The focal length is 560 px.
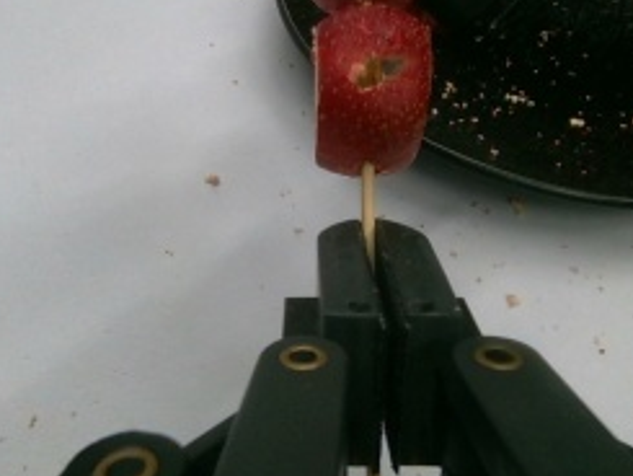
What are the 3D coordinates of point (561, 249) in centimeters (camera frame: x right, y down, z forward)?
(7.6, 0.4, 17.5)

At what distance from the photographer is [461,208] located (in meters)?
0.180

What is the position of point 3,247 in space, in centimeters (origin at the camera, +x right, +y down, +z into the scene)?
(-8.8, 0.3, 15.6)

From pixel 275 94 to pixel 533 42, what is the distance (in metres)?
0.106

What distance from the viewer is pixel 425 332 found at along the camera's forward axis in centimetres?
7.6

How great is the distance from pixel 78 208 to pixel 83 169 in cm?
1.5

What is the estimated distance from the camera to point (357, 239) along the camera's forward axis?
0.098 metres

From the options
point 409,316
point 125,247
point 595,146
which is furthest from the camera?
point 595,146

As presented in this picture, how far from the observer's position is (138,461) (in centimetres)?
6.0

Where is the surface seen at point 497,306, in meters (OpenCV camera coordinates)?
(0.052, 0.020, 0.161)

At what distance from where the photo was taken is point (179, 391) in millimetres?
138

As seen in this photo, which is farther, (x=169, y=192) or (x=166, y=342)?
(x=169, y=192)

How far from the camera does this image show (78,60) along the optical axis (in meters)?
0.204

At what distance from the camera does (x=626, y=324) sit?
0.529 feet

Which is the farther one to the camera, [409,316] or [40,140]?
[40,140]

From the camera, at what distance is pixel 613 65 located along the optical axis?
8.59 inches

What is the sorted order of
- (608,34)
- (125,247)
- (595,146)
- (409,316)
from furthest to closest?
(608,34)
(595,146)
(125,247)
(409,316)

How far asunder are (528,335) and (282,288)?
6.9 cm

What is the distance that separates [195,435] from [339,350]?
0.244 feet

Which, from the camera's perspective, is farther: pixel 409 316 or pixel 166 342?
pixel 166 342

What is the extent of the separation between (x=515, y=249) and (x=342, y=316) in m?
0.112

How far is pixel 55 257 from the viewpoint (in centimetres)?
15.6

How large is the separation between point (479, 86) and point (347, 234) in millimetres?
127
